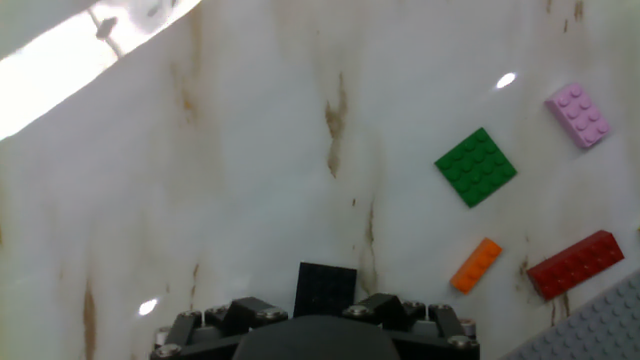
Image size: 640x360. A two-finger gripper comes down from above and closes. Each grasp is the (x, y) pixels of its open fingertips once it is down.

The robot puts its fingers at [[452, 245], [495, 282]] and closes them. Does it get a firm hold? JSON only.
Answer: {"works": true}

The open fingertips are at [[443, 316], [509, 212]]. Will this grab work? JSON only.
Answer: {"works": true}

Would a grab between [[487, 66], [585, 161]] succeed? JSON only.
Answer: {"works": false, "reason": "slips"}

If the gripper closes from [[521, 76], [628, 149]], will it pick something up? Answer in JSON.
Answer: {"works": true}

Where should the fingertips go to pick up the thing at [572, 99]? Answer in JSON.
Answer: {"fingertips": [[544, 137], [605, 93]]}

